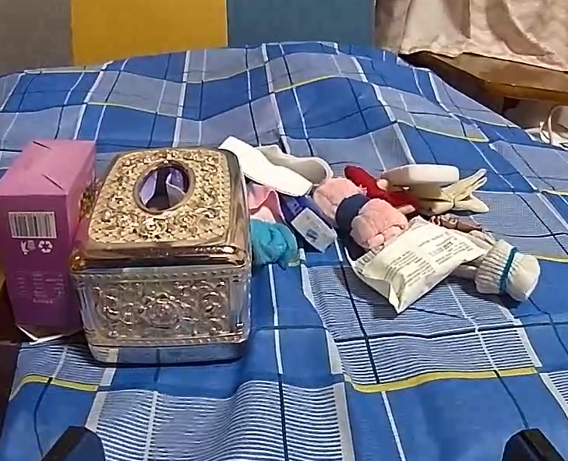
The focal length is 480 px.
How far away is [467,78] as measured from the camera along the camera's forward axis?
42.45 inches

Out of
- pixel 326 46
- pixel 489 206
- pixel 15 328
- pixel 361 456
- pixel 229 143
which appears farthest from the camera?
pixel 326 46

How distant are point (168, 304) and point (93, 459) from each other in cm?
20.7

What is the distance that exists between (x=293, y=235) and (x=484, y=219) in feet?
0.789

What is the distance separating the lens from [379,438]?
281mm

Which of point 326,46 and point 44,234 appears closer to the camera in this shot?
point 44,234

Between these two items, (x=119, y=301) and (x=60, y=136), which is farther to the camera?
(x=60, y=136)

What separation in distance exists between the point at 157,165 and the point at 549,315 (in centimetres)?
36.7

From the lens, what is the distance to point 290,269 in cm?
43.5

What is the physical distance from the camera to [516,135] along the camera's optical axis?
83.6 cm

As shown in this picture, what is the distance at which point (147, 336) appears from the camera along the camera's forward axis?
0.315m

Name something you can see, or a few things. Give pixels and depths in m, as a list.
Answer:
- ornate silver tissue box (167, 258): 0.290 m
- white packet (424, 258): 0.397 m

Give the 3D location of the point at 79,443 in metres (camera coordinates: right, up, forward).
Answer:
(-0.047, -0.047, 0.094)

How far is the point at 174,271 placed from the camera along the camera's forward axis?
0.293 meters

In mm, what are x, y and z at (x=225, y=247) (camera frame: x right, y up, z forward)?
(-36, -10, 298)

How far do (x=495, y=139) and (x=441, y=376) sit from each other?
0.545m

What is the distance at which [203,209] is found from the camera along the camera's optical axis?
324mm

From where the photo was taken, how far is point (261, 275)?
0.404 metres
